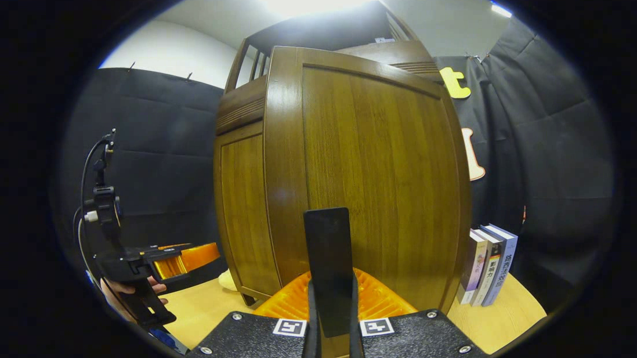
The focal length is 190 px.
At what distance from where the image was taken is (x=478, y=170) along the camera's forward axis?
62.6 centimetres

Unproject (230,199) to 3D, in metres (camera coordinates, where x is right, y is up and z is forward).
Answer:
(-0.220, -0.054, 0.421)

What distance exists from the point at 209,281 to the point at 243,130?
670 millimetres

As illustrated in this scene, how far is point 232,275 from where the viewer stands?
0.42 m

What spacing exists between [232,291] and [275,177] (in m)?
0.63

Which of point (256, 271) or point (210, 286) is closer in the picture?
point (256, 271)

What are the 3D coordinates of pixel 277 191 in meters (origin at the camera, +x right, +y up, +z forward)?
(-0.037, -0.012, 0.162)

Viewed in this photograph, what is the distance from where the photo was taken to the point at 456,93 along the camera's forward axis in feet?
2.39

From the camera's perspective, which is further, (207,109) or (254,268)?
(207,109)

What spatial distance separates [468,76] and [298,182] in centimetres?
125.1

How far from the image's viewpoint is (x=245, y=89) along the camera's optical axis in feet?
1.38

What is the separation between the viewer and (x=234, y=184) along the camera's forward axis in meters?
0.41

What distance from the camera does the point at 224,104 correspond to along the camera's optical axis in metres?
0.46

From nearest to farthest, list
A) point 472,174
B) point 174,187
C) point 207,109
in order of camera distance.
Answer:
point 472,174 < point 174,187 < point 207,109

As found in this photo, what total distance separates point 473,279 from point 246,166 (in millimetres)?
636

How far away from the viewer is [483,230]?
335 mm

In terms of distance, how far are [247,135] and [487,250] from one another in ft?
2.11

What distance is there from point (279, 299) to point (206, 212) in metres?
1.30

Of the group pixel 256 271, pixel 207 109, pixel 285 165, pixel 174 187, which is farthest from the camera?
pixel 207 109

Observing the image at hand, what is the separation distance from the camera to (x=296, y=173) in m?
0.17

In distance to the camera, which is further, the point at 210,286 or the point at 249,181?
the point at 210,286

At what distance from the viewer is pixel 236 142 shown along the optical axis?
0.42m

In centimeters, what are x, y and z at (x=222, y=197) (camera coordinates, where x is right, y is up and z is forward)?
(-24.9, -5.1, 43.3)
